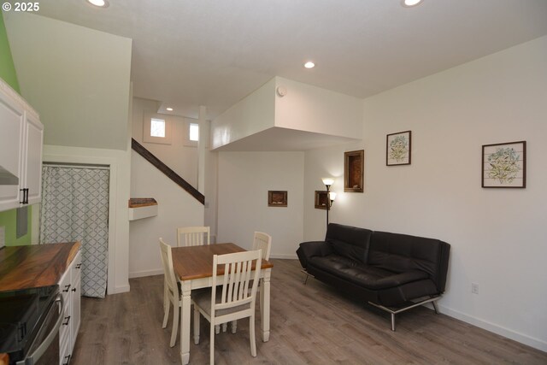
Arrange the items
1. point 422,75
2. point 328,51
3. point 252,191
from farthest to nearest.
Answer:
1. point 252,191
2. point 422,75
3. point 328,51

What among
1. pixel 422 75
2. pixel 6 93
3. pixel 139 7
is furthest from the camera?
pixel 422 75

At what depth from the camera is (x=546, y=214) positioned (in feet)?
8.21

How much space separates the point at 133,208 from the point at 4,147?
209cm

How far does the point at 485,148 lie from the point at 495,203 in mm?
609

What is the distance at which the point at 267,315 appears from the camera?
8.43ft

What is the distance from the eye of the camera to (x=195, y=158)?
6.24 m

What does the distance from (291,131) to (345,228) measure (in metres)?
1.78

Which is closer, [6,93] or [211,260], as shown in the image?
[6,93]

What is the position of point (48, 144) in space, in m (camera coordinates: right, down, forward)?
(-2.75, -0.46, 3.25)

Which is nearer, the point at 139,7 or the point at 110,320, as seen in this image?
the point at 139,7

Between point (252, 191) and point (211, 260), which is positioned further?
point (252, 191)

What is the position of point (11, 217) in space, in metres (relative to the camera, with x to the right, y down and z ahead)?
(-2.56, 0.34, 2.60)

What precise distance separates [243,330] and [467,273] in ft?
8.50

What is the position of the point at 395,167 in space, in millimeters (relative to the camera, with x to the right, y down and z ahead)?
(1751, -209, 3826)

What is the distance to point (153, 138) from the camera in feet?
18.8

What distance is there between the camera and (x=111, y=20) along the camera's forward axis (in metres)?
2.41

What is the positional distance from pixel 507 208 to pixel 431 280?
3.60 ft

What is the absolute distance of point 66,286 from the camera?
1.94 m

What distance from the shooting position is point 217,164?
6113mm

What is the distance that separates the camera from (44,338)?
4.21 ft

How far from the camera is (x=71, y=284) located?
2127 millimetres

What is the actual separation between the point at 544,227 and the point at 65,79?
193 inches
